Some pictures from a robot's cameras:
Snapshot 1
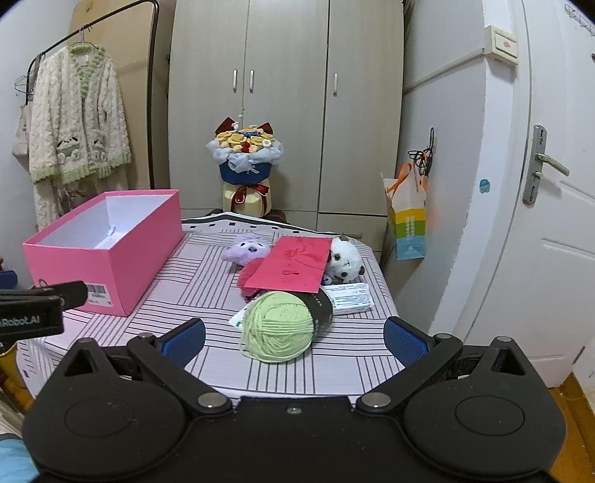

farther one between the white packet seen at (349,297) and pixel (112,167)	pixel (112,167)
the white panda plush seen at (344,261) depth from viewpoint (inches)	17
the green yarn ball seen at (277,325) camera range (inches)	11
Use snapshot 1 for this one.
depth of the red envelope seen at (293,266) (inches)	15
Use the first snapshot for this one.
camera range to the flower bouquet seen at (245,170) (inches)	37
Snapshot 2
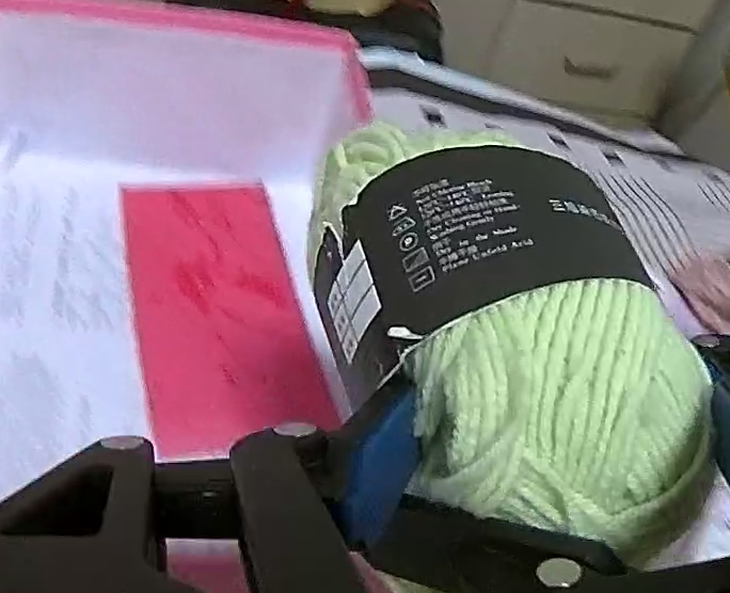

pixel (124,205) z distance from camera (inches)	17
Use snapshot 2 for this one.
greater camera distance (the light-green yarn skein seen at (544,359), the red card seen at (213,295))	red card
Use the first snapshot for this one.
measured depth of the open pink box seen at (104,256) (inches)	12
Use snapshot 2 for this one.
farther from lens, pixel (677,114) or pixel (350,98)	pixel (677,114)
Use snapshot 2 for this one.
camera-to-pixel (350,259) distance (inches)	7
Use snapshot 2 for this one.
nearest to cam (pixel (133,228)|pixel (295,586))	pixel (295,586)
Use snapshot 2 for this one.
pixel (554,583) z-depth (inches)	5
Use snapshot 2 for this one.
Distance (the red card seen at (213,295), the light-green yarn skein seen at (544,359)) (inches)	12
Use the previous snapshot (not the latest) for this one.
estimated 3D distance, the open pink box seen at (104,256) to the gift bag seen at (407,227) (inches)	32
